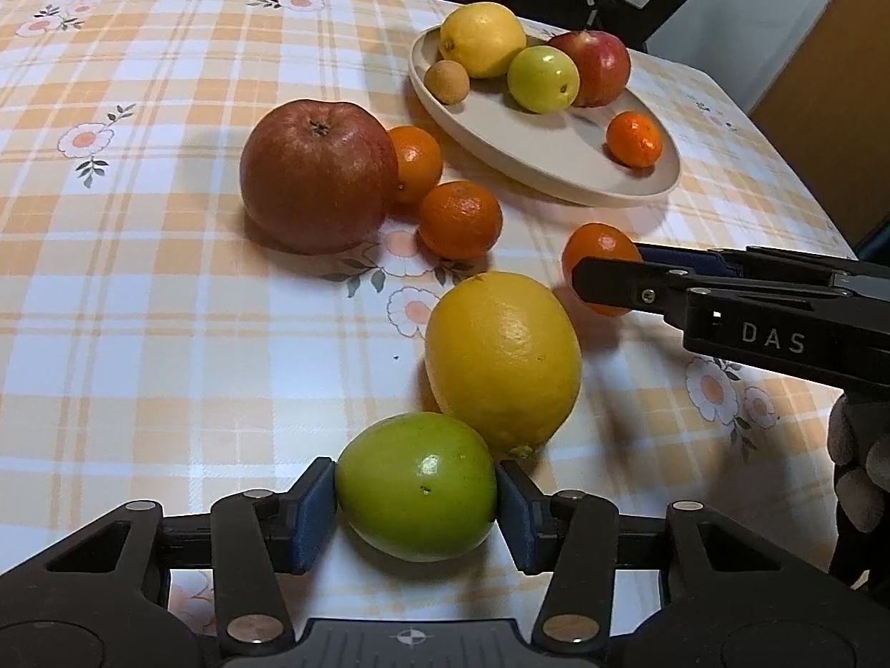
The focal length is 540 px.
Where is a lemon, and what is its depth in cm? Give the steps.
Location: (501, 348)
Edges: (437, 303), (570, 411)
Apparent span = sqrt((570 - 437)^2 + (411 - 303)^2) = 171 px
Real span ≈ 5.6 cm
Distance = focal length * real span / apparent span = 540 * 5.6 / 171 = 17.7 cm
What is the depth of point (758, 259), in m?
0.198
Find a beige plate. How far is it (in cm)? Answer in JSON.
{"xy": [557, 154], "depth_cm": 31.4}
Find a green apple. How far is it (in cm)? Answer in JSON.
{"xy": [417, 474], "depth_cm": 13.2}
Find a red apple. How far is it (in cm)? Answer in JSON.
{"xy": [601, 57], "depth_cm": 31.6}
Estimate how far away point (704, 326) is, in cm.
15.0
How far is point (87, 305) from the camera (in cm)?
18.2
